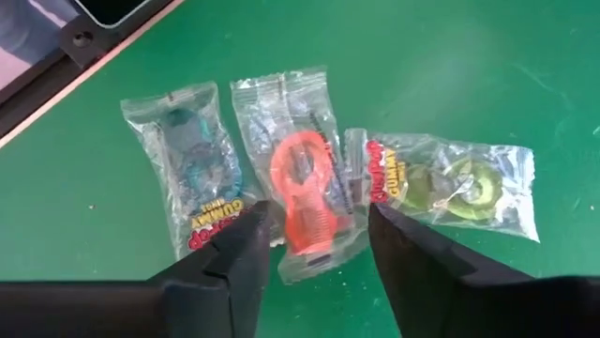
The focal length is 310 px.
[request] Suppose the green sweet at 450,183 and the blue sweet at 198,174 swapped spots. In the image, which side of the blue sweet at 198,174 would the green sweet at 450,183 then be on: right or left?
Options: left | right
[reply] left
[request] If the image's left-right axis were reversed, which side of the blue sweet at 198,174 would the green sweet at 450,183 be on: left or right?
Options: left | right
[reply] left
